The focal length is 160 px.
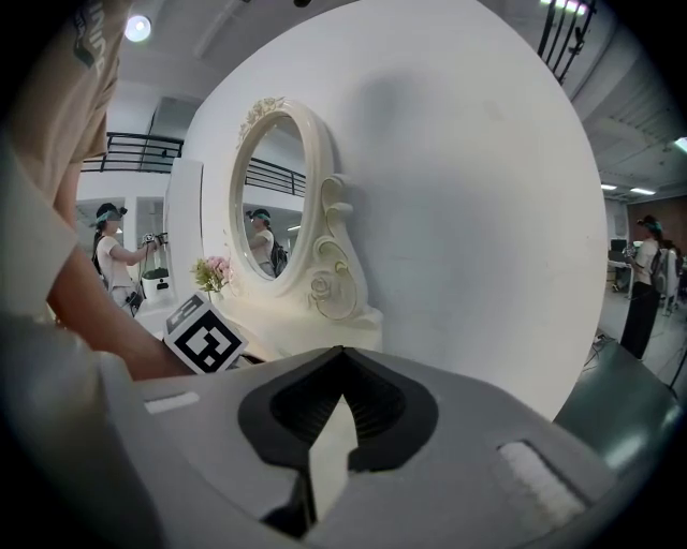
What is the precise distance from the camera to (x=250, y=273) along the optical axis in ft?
1.787

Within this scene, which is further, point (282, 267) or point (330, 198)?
point (282, 267)

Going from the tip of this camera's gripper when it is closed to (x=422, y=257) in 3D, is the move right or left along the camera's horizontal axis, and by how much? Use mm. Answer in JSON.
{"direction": "right", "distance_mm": 160}

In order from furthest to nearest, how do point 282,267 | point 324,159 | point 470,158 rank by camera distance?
1. point 282,267
2. point 324,159
3. point 470,158

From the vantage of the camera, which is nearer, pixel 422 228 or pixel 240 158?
pixel 422 228

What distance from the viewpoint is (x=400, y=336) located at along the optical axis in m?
0.336

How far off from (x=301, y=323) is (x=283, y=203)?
1.156 feet

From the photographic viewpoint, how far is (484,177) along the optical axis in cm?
21.9

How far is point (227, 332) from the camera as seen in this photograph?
0.146 metres

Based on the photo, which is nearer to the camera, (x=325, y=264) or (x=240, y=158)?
(x=325, y=264)

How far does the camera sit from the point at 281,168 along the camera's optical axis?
45.7 cm

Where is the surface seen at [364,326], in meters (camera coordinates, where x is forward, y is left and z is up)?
(0.321, -0.042, -0.120)

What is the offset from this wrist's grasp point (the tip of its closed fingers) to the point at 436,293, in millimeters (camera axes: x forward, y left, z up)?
(186, -188, 3)

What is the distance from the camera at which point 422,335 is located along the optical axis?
311 millimetres

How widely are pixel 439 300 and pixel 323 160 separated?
37.6 cm

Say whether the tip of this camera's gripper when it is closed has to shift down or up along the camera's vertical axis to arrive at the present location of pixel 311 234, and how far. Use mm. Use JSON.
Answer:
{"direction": "up", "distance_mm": 126}

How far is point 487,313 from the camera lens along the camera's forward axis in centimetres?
24.3

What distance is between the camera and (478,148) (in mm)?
212

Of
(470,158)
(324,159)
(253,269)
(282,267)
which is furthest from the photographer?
(253,269)

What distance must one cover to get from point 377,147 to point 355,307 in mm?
345

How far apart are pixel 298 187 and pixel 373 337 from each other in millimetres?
415

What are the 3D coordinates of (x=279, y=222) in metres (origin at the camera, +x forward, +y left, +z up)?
(0.481, 0.200, 0.142)

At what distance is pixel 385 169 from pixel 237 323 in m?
0.539

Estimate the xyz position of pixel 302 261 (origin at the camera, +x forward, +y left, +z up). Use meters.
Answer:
(0.370, 0.096, 0.015)

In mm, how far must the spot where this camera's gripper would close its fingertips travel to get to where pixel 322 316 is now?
279

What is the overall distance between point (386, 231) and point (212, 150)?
1370mm

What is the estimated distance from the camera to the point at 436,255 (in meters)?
0.286
